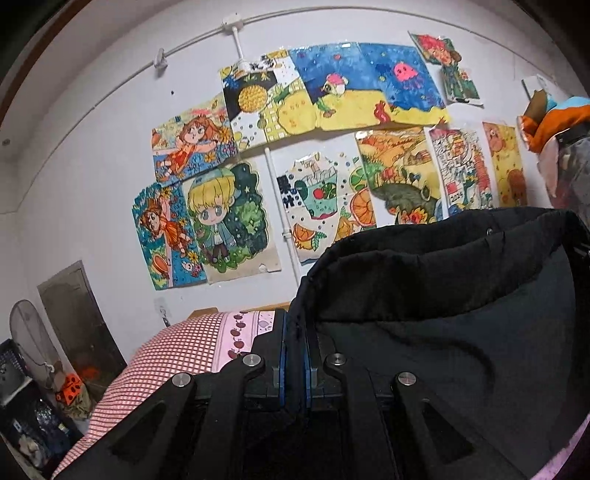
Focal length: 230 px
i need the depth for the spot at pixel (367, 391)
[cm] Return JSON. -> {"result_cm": 6.0}
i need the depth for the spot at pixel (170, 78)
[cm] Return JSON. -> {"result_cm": 57.5}
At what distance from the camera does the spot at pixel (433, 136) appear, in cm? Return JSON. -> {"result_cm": 57.8}
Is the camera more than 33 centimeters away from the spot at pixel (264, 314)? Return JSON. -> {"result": true}
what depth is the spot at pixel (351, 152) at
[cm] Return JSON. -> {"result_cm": 61.6}
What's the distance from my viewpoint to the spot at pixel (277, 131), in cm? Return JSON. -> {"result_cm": 60.0}
